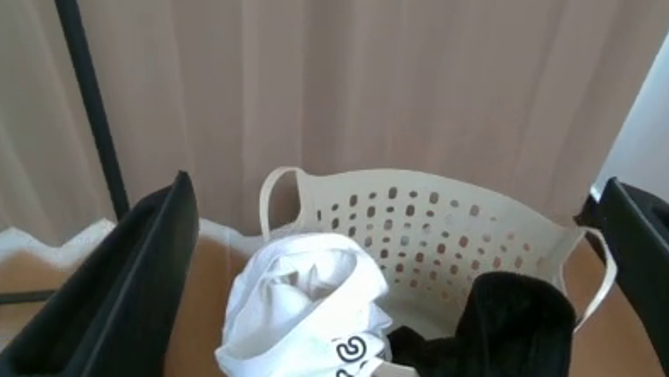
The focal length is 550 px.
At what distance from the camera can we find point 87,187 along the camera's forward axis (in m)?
1.134

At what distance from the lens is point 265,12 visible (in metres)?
0.903

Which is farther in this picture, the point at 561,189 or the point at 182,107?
the point at 561,189

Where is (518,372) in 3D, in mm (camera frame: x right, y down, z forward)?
(206, 205, 593)

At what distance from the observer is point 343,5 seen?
89.1cm

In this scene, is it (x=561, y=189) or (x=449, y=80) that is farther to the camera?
(x=561, y=189)

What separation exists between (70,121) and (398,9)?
62.2 cm

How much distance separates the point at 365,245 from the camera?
98.9 centimetres

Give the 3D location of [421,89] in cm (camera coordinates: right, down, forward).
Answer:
(16.3, -18.1, 102.5)

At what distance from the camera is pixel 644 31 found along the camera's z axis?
101.3cm

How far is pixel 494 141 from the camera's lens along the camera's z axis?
44.97 inches

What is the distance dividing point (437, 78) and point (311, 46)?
236mm

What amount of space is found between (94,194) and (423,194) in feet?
2.216

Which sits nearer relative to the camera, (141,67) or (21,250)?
(141,67)

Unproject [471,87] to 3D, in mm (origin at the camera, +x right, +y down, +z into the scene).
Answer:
(259, -189, 1042)

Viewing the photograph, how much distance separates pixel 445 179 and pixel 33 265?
2.809ft

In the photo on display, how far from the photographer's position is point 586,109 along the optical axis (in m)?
1.127

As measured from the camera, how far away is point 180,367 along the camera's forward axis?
38.61 inches

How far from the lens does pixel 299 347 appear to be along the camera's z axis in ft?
1.980

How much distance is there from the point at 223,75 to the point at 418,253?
18.40 inches

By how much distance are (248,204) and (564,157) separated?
694 millimetres
